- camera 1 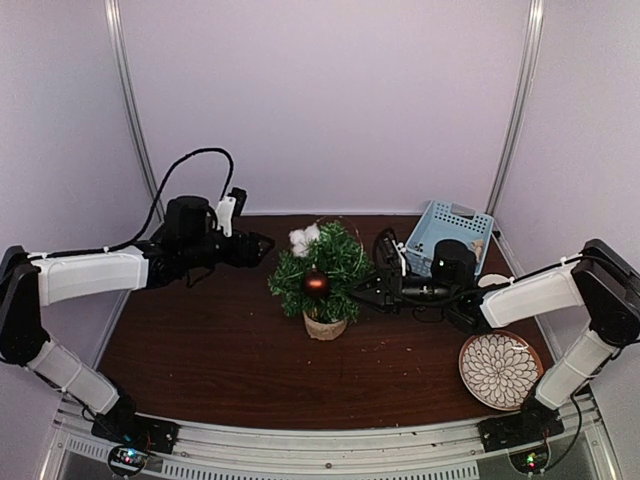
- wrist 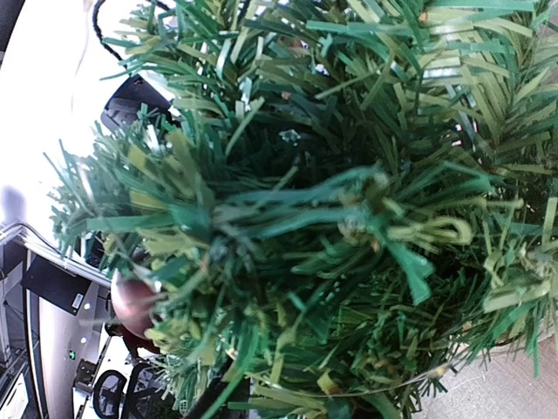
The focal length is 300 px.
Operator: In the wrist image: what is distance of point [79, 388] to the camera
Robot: 230 centimetres.
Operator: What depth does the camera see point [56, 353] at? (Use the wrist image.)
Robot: 245 centimetres.
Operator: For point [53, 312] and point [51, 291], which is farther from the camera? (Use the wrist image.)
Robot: Point [53, 312].
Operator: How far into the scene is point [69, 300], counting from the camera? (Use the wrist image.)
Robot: 75 centimetres.
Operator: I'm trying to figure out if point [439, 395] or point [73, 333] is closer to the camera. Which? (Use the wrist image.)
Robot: Point [439, 395].
